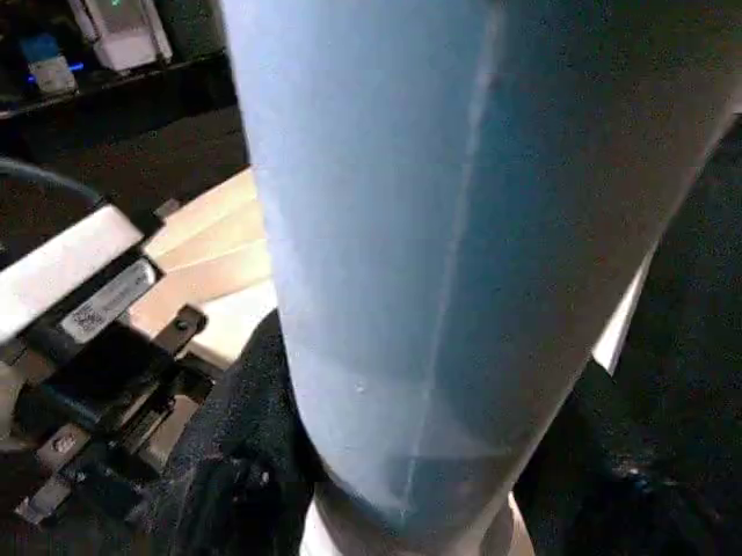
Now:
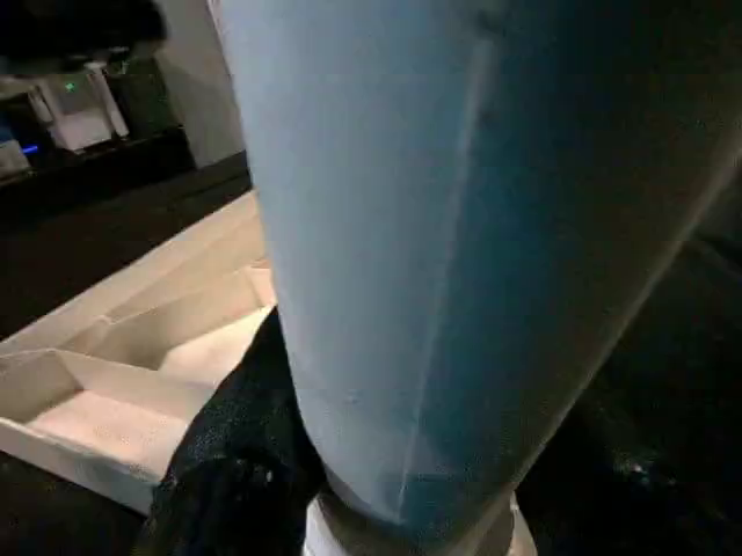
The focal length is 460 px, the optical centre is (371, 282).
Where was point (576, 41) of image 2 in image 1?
on the gripper
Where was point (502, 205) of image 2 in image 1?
on the gripper
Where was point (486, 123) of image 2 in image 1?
on the gripper
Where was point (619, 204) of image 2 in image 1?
on the gripper
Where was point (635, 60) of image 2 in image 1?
on the gripper
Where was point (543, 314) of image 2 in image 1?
on the gripper
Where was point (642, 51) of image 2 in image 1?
on the gripper
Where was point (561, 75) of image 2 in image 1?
on the gripper
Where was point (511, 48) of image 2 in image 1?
on the gripper
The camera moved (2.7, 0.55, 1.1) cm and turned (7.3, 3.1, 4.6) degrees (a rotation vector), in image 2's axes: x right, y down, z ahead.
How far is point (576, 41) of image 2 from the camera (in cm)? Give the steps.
In image 1: it moves with the camera, so can't triangulate
Depth by eye ≈ 3.2 cm
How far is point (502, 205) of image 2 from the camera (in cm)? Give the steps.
In image 1: it moves with the camera, so can't triangulate
Depth by eye ≈ 3.9 cm
